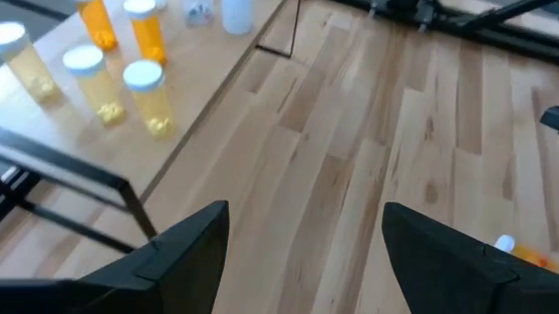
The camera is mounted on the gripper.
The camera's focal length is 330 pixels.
please estimate depth for the spot at pixel (337,21)
A rough figure will do.
Approx. 26 inches

please estimate depth for the spot at pixel (261,91)
A rough figure will do.
Approx. 21 inches

please estimate depth for the spot at pixel (39,23)
A rough figure will do.
Approx. 76 inches

please estimate depth for the spot at pixel (368,269)
A rough figure will do.
Approx. 15 inches

please estimate depth for the spot at pixel (448,299)
A rough figure will do.
Approx. 3 inches

please estimate depth for the spot at pixel (21,129)
A rough figure will do.
Approx. 10 inches

